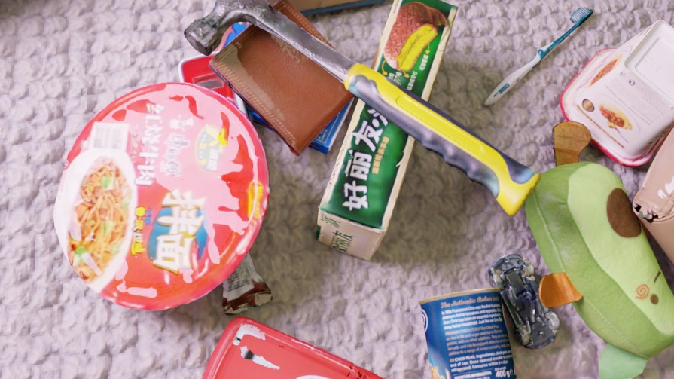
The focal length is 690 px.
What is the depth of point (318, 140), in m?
0.690
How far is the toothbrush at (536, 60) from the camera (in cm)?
77.9
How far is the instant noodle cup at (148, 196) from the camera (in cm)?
60.7
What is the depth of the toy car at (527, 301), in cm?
66.1
